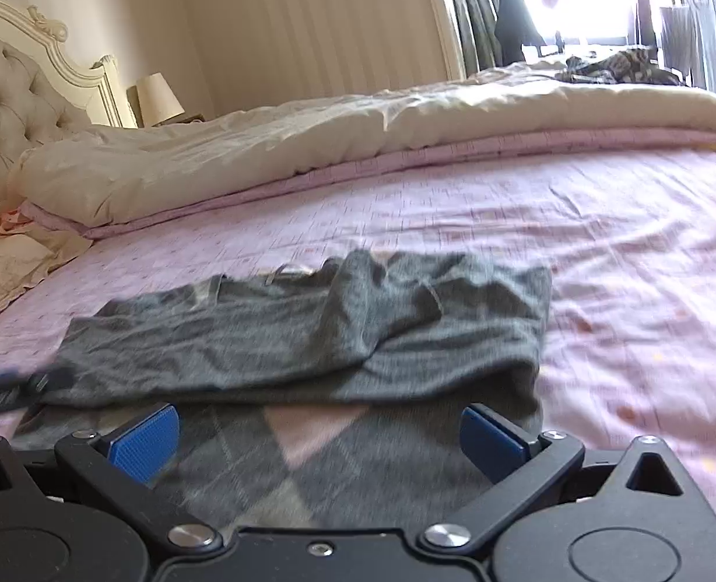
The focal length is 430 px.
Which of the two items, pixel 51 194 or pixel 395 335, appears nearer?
pixel 395 335

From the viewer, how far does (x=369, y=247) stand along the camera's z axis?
1.457 feet

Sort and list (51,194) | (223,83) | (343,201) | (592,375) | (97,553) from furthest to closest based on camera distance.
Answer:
(223,83), (51,194), (343,201), (592,375), (97,553)

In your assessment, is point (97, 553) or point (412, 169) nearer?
point (97, 553)

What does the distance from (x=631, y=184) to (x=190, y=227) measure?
2.194 feet

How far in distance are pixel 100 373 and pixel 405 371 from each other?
0.813ft

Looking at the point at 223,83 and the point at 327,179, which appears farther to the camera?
the point at 223,83

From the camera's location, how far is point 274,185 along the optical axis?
0.734 metres

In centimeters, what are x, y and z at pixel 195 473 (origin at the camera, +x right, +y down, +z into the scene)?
(-9.0, 10.3, 21.8)

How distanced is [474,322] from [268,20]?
233.5 centimetres

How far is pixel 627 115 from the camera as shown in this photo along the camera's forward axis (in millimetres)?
613

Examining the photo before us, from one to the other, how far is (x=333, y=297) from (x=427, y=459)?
0.491 feet

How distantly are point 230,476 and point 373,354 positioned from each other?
0.384 feet

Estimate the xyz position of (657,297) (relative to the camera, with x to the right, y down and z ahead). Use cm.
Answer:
(22.5, 0.3, 27.0)

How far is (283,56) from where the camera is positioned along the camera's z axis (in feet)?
6.858

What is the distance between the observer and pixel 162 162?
0.850m

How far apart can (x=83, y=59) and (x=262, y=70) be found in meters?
1.069

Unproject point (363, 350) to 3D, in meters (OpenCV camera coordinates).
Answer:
(0.004, 0.037, 0.273)

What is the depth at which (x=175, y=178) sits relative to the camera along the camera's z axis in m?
0.747

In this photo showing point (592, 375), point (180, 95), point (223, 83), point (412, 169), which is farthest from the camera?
point (223, 83)

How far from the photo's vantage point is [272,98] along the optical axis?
224.7 cm

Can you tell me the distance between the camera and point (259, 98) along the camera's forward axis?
2.273m

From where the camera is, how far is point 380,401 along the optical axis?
0.785ft
